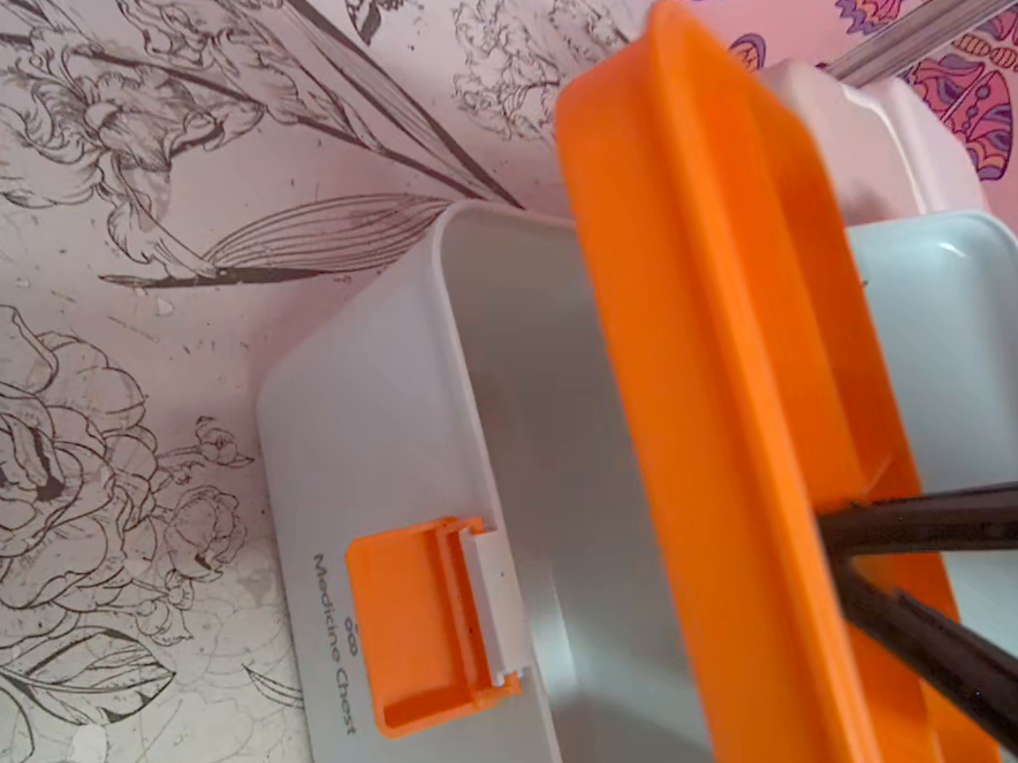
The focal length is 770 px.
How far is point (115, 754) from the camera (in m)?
0.236
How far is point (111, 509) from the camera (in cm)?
25.8
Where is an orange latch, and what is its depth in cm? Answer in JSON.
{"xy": [432, 679], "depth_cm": 19.2}
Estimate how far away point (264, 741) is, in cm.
26.7
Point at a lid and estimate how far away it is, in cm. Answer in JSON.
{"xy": [731, 299], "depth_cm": 13.8}
